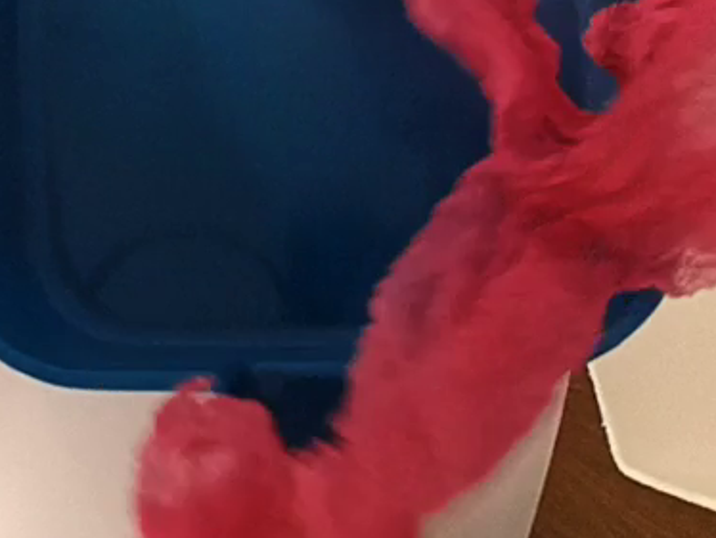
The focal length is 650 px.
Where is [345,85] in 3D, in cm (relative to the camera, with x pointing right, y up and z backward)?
(-0.2, 3.2, -11.0)

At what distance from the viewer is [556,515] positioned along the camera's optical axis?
0.643 meters

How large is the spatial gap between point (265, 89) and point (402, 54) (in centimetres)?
2.5

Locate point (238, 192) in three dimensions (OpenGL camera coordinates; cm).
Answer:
(-2.0, 1.3, -10.7)

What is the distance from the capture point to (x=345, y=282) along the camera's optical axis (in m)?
0.107

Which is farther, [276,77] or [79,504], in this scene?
[79,504]

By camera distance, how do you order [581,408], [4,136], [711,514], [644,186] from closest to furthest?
1. [644,186]
2. [4,136]
3. [711,514]
4. [581,408]

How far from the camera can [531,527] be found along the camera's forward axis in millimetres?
688

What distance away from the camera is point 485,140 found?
0.364 feet

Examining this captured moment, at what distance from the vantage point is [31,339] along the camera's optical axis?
88 mm

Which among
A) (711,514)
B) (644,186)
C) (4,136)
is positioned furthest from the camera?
(711,514)

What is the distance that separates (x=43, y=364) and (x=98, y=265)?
2.8cm

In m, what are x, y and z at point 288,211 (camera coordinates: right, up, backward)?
(-0.012, 0.010, -0.107)

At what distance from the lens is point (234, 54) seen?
0.109 meters

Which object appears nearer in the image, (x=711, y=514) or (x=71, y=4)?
(x=71, y=4)

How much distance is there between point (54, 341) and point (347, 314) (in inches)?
1.85

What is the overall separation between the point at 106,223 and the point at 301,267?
0.113 ft

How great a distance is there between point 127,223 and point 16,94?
32 mm

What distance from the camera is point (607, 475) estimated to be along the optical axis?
0.575m

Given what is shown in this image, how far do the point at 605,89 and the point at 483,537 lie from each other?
70.7cm

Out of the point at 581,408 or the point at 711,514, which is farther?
the point at 581,408

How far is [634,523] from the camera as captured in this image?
0.514 m

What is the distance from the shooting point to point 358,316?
10.6 cm
